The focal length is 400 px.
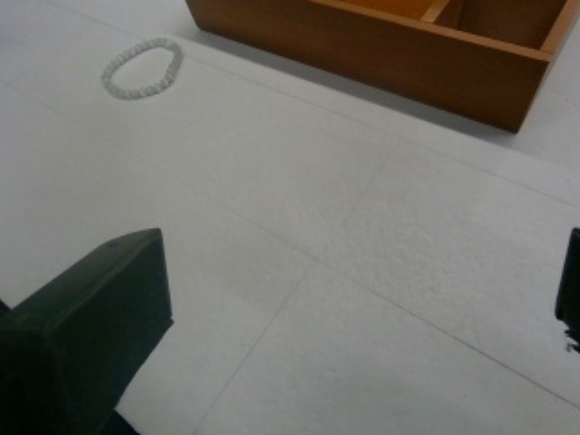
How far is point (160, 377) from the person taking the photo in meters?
0.191

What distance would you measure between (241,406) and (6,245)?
0.180 m

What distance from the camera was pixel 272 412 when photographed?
17.2 centimetres

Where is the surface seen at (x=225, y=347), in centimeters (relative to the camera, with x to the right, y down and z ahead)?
(-3.0, 6.2, 19.2)

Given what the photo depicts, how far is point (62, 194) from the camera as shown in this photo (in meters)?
0.265

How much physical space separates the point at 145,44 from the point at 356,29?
0.613 ft

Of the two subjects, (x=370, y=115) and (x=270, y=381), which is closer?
(x=270, y=381)

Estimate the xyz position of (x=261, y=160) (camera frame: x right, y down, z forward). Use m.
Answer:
(-0.017, -0.035, 0.246)

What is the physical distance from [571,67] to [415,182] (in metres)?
0.137

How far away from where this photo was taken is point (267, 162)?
245 millimetres

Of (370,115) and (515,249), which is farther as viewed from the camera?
(370,115)

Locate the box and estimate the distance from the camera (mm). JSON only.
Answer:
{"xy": [396, 46], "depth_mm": 223}

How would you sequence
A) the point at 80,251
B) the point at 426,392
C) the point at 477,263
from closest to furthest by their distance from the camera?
the point at 426,392, the point at 477,263, the point at 80,251

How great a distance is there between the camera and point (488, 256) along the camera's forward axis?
187 mm

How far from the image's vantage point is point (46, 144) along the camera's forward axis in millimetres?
293

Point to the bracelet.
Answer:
(140, 69)

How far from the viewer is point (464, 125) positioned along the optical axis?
0.755ft

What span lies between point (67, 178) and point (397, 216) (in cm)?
21.5

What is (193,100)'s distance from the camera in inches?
11.29
